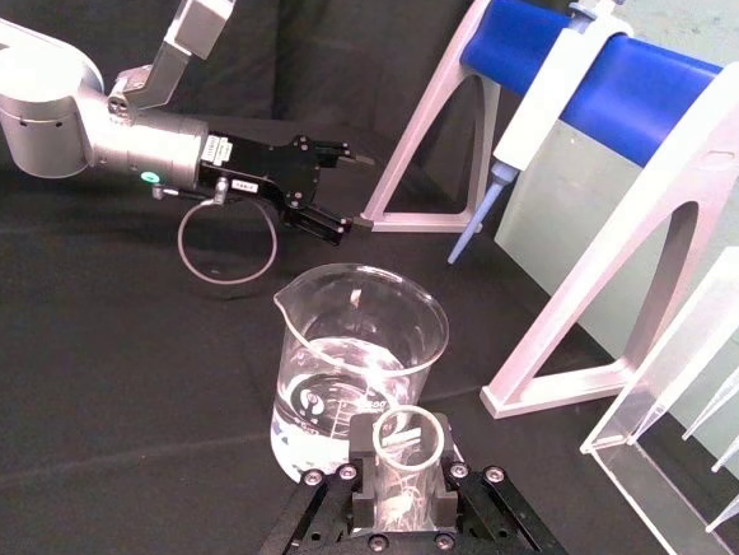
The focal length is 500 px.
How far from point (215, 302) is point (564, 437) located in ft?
1.029

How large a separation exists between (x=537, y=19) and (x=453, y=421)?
0.348 m

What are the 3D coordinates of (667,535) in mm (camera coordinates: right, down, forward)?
(203, 176, 344)

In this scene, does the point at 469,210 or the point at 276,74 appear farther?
the point at 276,74

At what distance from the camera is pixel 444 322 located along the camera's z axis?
28.8cm

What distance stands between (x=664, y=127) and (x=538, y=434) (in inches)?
9.57

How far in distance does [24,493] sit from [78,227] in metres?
0.280

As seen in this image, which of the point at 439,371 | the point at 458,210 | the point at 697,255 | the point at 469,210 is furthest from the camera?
the point at 458,210

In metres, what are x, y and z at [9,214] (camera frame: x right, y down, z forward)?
(-0.348, -0.061, 0.473)

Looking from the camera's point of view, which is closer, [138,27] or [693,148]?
[693,148]

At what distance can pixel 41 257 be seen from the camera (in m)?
0.433

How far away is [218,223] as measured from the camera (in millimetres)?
538

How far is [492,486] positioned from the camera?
0.135 m

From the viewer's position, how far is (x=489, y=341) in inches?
19.32

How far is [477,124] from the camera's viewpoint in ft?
1.920

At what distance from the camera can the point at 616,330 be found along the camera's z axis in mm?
829

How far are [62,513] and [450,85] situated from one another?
0.491 meters

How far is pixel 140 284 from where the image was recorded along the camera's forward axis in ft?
1.429

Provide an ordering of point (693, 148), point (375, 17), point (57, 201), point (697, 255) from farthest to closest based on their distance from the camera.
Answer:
point (375, 17), point (57, 201), point (697, 255), point (693, 148)

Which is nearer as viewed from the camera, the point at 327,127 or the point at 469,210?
the point at 469,210

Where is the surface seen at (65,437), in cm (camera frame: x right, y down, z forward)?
(-19.1, 10.0, 31.0)

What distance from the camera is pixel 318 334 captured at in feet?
1.041

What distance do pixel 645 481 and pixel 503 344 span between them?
6.50 inches
